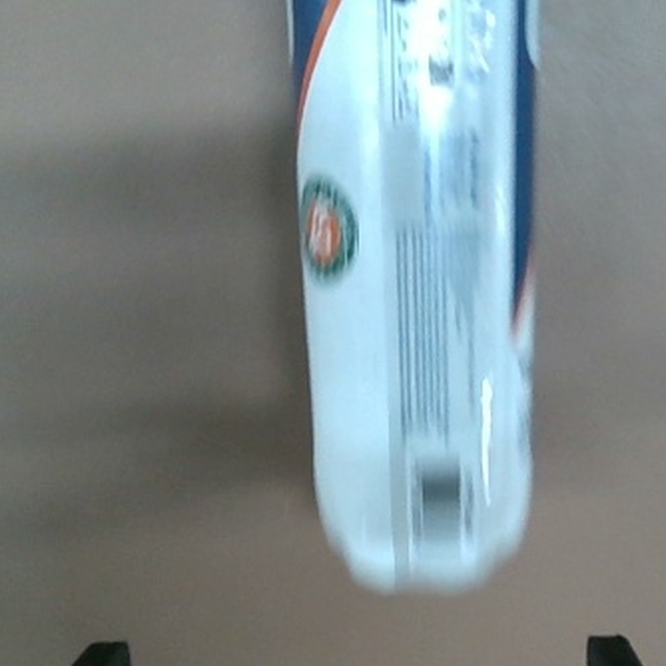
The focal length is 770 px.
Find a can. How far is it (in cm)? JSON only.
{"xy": [411, 248], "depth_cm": 21.4}
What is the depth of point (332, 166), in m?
0.213
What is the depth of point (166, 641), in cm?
34.2
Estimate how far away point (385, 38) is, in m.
0.201
